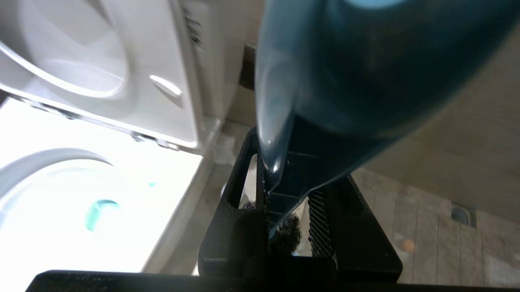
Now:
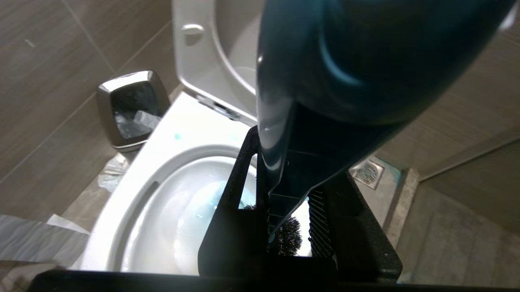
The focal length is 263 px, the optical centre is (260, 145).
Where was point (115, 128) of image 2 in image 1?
out of view
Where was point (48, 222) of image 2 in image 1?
out of view
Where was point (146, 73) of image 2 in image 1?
out of view
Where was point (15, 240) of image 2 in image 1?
out of view
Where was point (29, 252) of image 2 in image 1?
out of view
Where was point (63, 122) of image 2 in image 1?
out of view
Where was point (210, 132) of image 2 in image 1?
[45, 137]
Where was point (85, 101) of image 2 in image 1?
out of view
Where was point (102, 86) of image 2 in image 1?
out of view
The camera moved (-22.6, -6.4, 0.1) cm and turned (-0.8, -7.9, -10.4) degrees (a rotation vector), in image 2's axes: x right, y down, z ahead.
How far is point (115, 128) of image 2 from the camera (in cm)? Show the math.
In image 1: out of view, so can't triangulate
Estimated depth ≈ 67.9 cm
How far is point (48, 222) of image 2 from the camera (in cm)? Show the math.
In image 1: out of view, so can't triangulate
Estimated depth ≈ 82.3 cm
